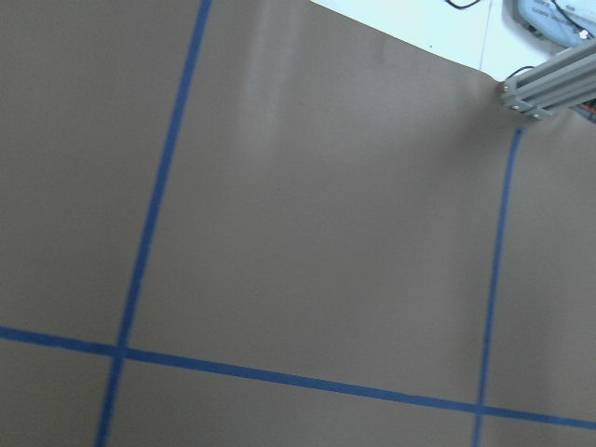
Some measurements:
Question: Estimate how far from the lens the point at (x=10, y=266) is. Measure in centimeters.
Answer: The camera is 37.7 cm from the point at (x=10, y=266).

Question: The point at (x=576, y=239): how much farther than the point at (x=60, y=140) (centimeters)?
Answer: Depth difference is 17.3 cm.

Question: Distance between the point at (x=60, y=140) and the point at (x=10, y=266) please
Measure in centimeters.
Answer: Just about 12.1 cm.

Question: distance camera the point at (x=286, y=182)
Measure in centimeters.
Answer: Roughly 45.5 cm from the viewpoint.

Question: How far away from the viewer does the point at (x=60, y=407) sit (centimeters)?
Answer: The depth is 38.1 cm.

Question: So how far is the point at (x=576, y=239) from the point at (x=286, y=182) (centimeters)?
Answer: Roughly 40.0 cm in a straight line.

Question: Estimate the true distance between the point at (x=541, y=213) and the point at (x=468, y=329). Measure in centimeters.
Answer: Somewhere around 18.1 cm.

